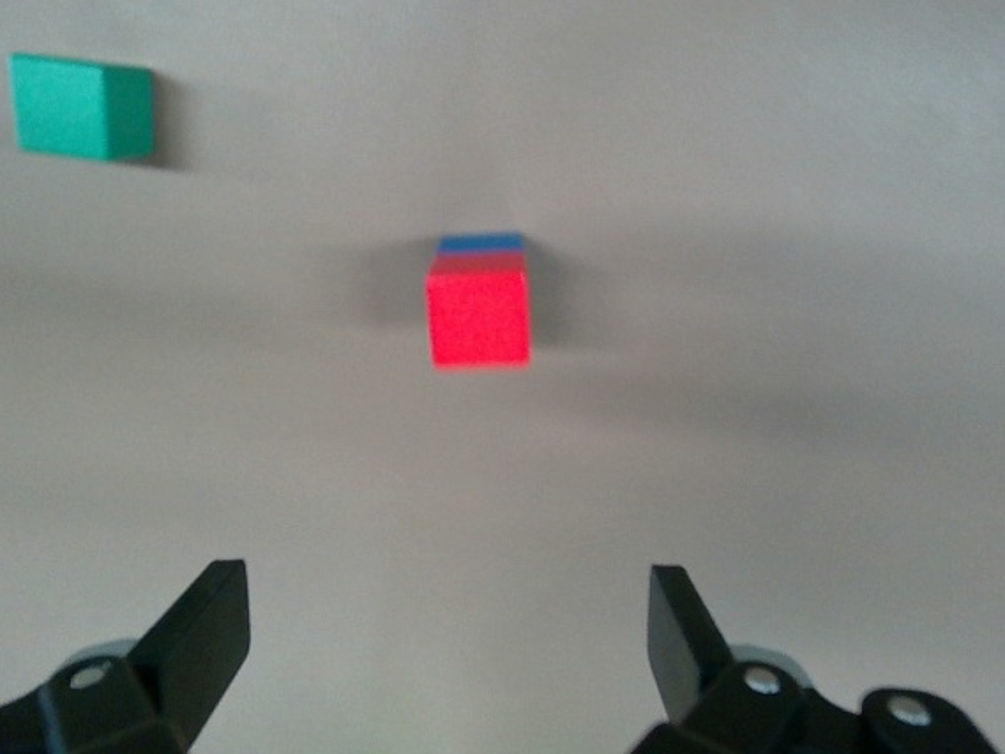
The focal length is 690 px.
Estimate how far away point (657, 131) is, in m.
0.397
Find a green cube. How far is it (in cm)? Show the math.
Location: (82, 105)
Opposite edges: (76, 157), (87, 60)
Apparent size = √((87 - 76)² + (157 - 60)²) = 98 px
True size ≈ 4.9 cm
Distance = focal length × true size / apparent size = 690 × 4.9 / 98 = 34.5 cm
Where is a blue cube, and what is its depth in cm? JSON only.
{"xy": [481, 241], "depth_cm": 41.1}
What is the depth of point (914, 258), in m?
0.419
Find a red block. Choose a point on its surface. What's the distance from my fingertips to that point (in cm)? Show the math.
Where the fingertips would meet: at (455, 581), depth ≈ 16.4 cm
Red block: at (481, 313), depth ≈ 33.5 cm
Ahead = object depth - fingertip depth = 33.5 - 16.4 = 17.1 cm
Right of the fingertips ≈ 0.1 cm
Down from the fingertips ≈ -6.9 cm
Distance = √(ahead² + right² + down²) = √(17.1² + 0.1² + (-6.9)²) = 18.4 cm
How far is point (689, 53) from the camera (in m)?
0.384
